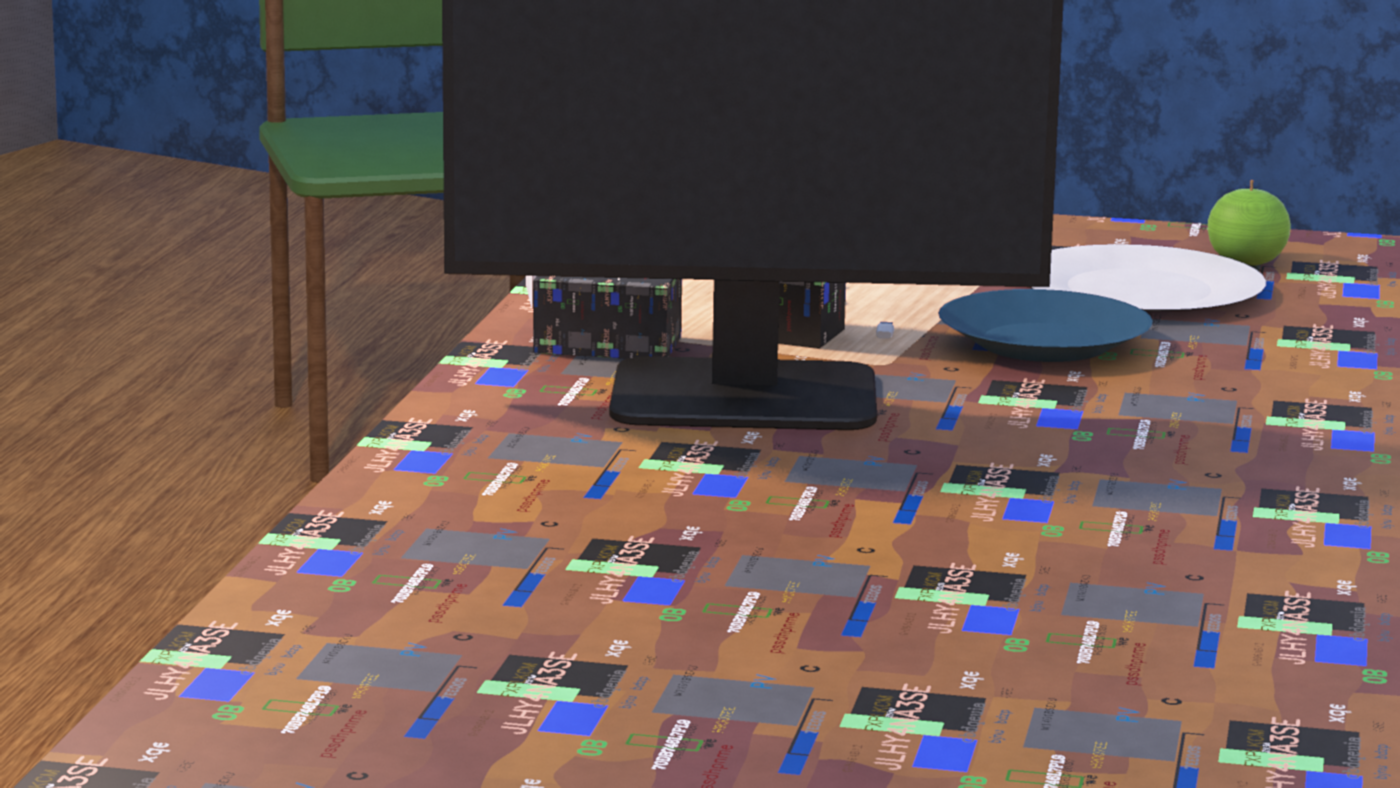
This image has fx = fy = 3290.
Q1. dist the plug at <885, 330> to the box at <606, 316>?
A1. 26 cm

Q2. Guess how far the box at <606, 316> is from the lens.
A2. 285 cm

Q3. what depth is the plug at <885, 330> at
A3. 293 cm

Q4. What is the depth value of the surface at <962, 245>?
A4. 270 cm

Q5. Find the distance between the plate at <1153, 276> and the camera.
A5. 313 cm

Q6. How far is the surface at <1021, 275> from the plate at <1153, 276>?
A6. 46 cm

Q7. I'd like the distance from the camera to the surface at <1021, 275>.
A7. 271 cm

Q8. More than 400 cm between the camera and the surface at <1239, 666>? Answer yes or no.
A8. No

